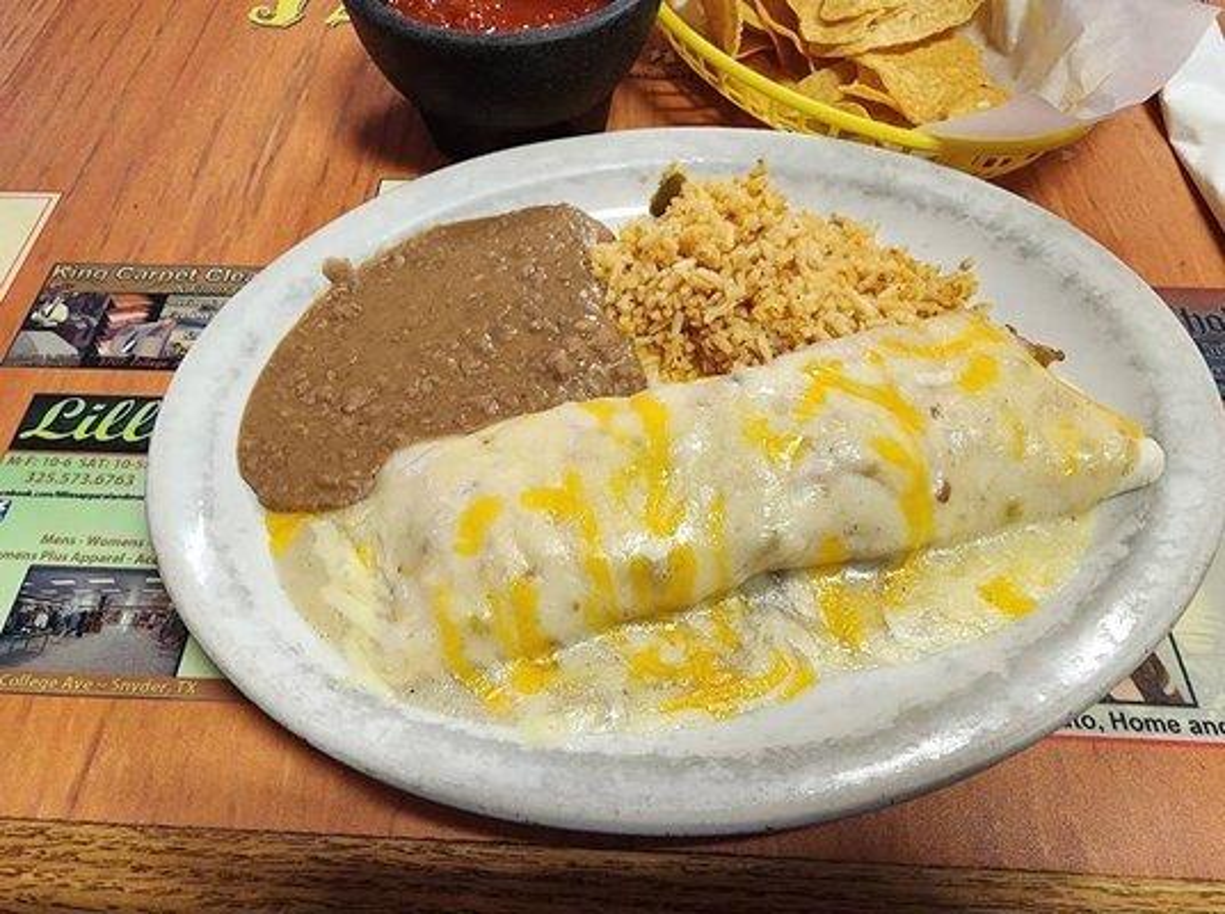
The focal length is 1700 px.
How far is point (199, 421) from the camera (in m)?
0.511
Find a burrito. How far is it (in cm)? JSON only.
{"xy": [714, 490], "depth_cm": 47.1}
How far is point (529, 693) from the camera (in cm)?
45.9
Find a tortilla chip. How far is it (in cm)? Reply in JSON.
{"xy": [933, 78], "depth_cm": 60.7}
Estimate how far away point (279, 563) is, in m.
0.488
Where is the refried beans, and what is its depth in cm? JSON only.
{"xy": [430, 353], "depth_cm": 53.1}
